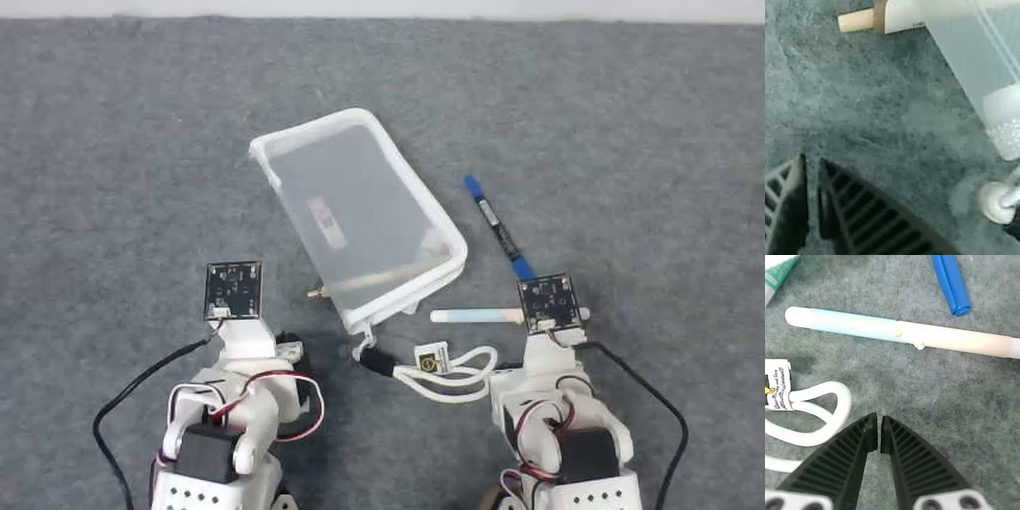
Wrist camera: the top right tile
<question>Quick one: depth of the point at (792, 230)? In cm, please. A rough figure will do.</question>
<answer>That's 12 cm.</answer>
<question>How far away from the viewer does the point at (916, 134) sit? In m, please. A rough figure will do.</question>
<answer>Close to 0.16 m.</answer>
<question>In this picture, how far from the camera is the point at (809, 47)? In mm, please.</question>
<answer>Close to 168 mm.</answer>
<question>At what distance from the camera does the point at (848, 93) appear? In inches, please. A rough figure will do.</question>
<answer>Its depth is about 6 in.</answer>
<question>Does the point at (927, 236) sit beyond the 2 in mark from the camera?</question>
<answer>Yes</answer>
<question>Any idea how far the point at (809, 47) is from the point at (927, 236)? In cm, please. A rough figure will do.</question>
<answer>Somewhere around 9 cm.</answer>
